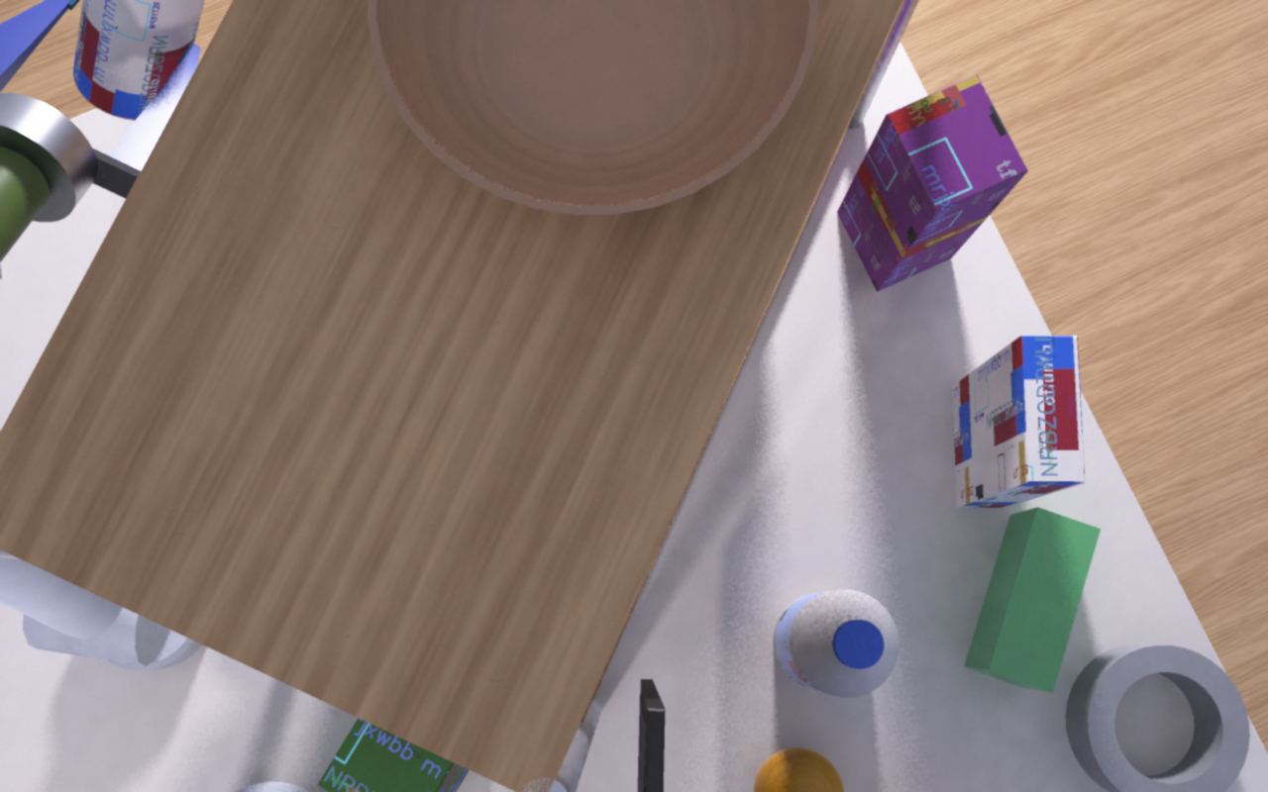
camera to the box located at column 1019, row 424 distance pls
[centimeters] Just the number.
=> 83.6
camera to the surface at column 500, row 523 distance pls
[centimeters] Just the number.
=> 45.3
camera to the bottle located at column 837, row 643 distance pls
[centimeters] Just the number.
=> 81.0
